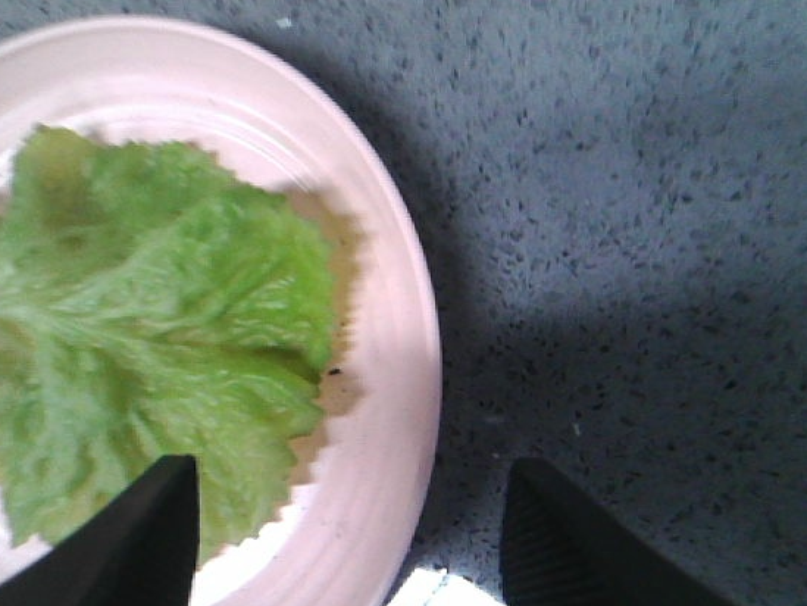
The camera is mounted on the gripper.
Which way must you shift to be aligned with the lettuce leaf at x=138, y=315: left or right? Left
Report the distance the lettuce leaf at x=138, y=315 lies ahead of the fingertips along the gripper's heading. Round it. 9 cm
